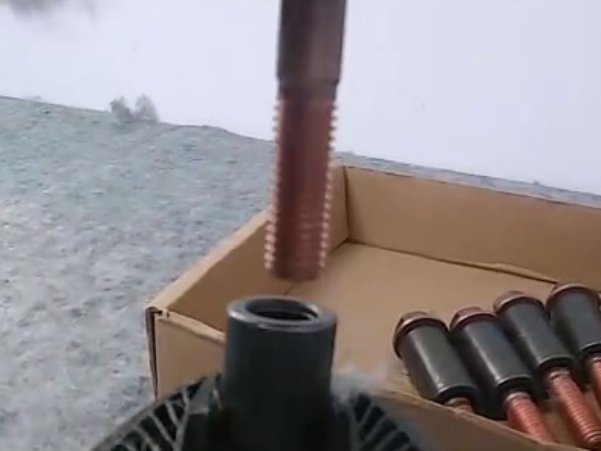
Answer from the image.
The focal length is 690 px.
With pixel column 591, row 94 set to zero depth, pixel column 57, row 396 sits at -0.224 m.
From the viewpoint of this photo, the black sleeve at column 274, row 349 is 0.117 m away.
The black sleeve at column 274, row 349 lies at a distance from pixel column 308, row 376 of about 0.008 m.
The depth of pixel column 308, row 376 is 0.119 m.
